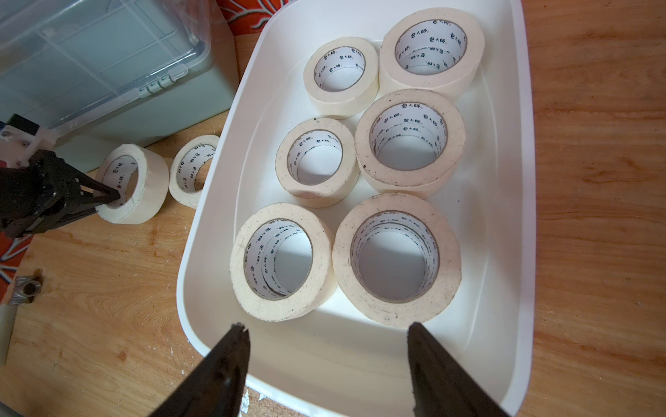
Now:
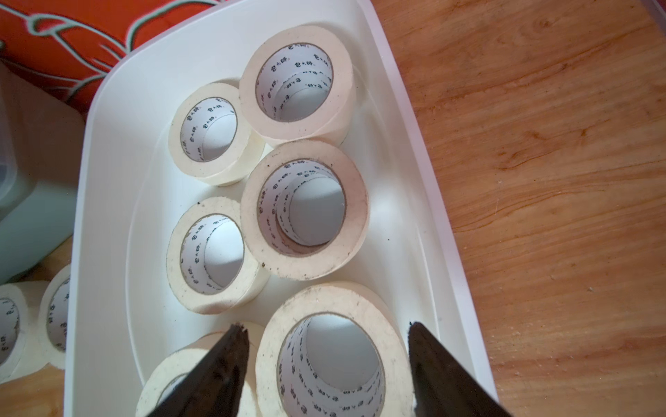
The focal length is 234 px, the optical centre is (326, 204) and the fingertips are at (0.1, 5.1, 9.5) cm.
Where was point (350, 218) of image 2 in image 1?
[446, 154]
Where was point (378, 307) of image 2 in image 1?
[446, 225]
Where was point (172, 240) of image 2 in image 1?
[287, 138]
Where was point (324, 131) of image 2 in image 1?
[443, 90]
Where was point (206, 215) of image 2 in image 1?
[318, 129]
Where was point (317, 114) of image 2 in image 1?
[442, 74]
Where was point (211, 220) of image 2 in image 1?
[317, 136]
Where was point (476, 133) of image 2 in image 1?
[570, 144]
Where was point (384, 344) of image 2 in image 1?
[446, 247]
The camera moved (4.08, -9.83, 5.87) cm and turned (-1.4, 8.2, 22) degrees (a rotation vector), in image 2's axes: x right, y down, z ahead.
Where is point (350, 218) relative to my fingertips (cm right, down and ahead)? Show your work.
In image 1: (446, 154)
Lens distortion: small
Corrected for the turn = (446, 154) rotated by (1.4, -8.2, -22) degrees = (381, 118)
Shift in y = 118 - 218 = -100 px
Pixels from centre = 118 - 204 = -86 px
Depth = (focal length * move down - pixels from centre * move ahead) / shift = (234 * (-9.83) - (-86) * 5.87) / (-100) = (-2300.22 - (-504.82)) / (-100) = -1795.4 / (-100) = 18.0 cm
Right of the camera = (x - centre x) * depth / focal length = (350 - 326) * 18.0 / 234 = 1.8 cm
Down from the camera = (y - centre y) * depth / focal length = (218 - 204) * 18.0 / 234 = 1.1 cm
From the fingertips = (right, down, depth) - fingertips = (1.8, 1.1, 18.0) - (0.1, 5.1, 9.5) = (1.7, -4.0, 8.5) cm
If I closed now, would that point be between the fingertips? no
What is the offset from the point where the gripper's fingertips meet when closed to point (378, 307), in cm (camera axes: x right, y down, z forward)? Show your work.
In image 1: (446, 225)
Lens distortion: small
Corrected for the turn = (446, 225) rotated by (1.4, -8.2, -22) degrees = (405, 181)
Shift in y = 181 - 307 = -126 px
Pixels from centre = 181 - 204 = -23 px
Depth = (focal length * move down - pixels from centre * move ahead) / shift = (234 * (-9.83) - (-23) * 5.87) / (-126) = (-2300.22 - (-135.01)) / (-126) = -2165.21 / (-126) = 17.2 cm
Right of the camera ≈ 3.8 cm
Down from the camera ≈ 7.0 cm
From the fingertips = (right, down, depth) - fingertips = (3.8, 7.0, 17.2) - (0.1, 5.1, 9.5) = (3.7, 1.9, 7.7) cm
If I closed now, would that point be between the fingertips? no
